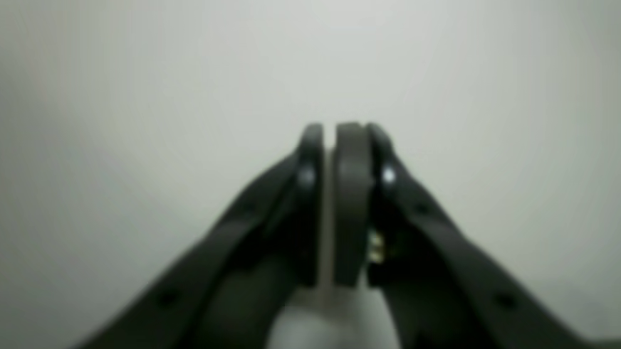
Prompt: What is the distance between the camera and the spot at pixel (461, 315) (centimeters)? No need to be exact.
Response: 6 cm.

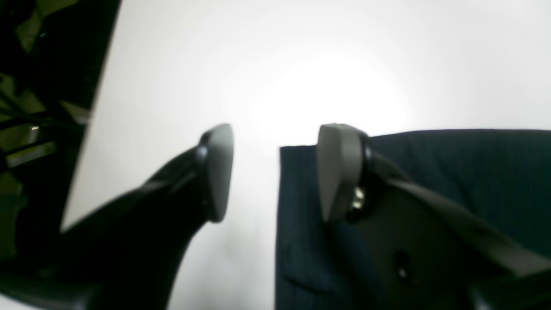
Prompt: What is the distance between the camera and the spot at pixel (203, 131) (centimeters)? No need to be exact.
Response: 21 cm.

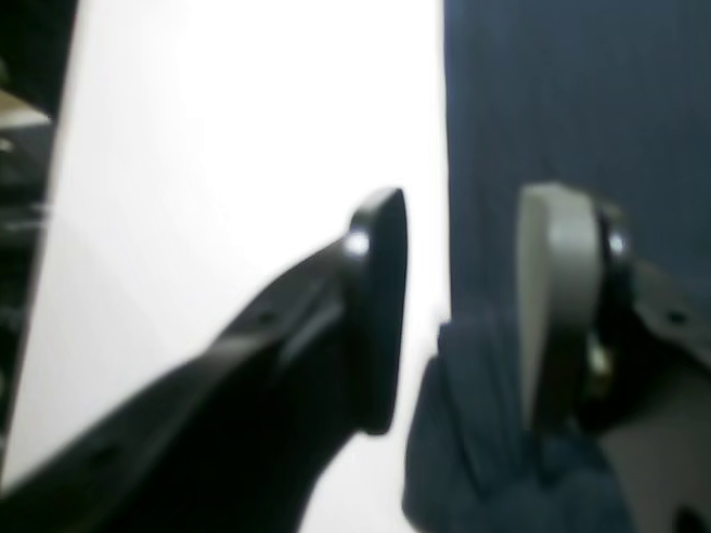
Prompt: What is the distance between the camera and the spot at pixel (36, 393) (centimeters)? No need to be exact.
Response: 31 cm.

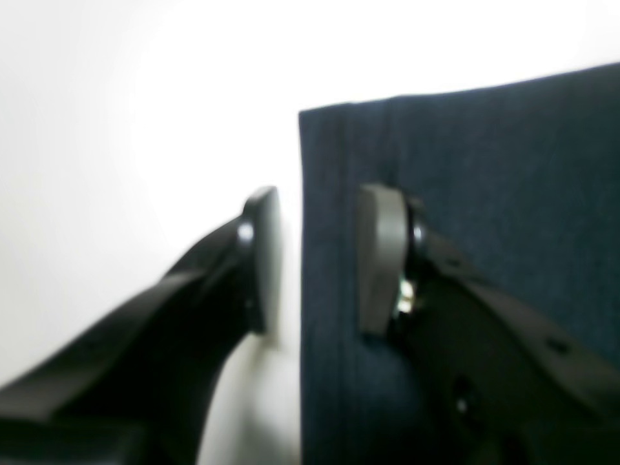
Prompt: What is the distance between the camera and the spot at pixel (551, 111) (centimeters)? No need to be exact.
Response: 11 cm.

